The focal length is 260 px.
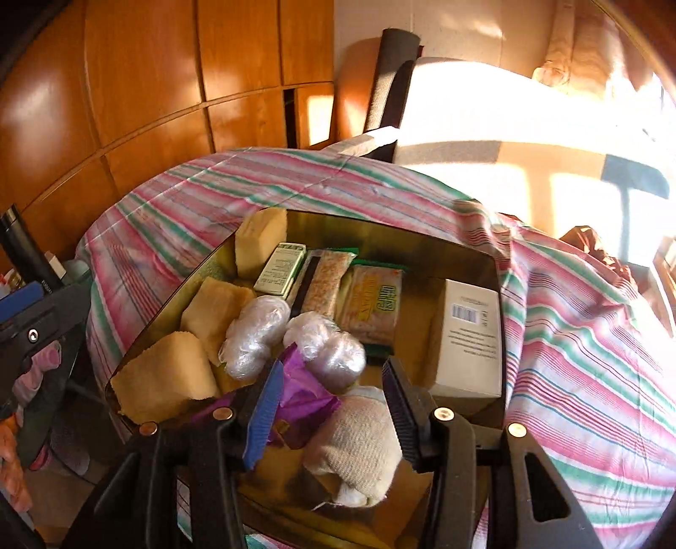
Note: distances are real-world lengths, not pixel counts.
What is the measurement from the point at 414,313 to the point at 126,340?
322mm

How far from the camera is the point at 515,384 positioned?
0.636 ft

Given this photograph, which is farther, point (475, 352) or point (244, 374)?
point (244, 374)

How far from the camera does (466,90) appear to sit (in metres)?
0.586

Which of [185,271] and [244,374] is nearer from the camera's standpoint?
[244,374]

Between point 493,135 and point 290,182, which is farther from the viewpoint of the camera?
point 493,135

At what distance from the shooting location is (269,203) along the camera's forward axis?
40.3 centimetres

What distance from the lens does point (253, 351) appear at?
0.187m

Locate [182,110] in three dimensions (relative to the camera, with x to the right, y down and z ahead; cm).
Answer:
(-48.3, -59.6, 57.3)

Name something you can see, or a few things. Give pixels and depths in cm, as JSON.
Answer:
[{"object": "white box", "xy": [469, 338], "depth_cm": 16.8}, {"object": "gold metal tin", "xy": [423, 249], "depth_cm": 26.1}, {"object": "wrapped balls", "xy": [325, 353], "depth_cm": 18.4}, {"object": "crumpled purple packet", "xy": [302, 393], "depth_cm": 15.6}]

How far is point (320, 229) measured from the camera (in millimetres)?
293

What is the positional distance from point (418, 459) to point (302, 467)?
131 millimetres

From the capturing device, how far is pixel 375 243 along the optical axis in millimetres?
281

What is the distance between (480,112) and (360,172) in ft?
1.965

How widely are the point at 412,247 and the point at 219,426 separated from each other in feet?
0.816

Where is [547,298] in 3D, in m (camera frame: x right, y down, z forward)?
(0.282, 0.005, 0.254)

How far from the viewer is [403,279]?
0.915 ft

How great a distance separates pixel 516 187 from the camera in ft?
2.132
